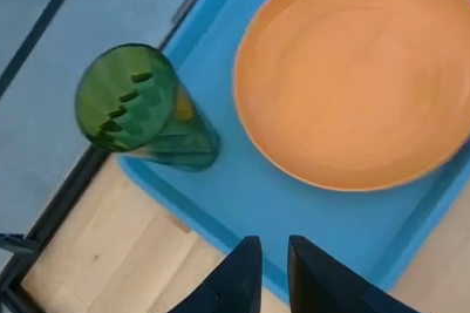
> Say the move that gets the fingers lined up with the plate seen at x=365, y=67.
125 millimeters to the right; 40 millimeters up
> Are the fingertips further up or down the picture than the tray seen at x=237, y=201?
down
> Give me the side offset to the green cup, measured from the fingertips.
101 millimeters to the left
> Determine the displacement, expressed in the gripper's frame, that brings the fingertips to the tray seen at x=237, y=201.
10 millimeters to the left; 101 millimeters down; 297 millimeters forward
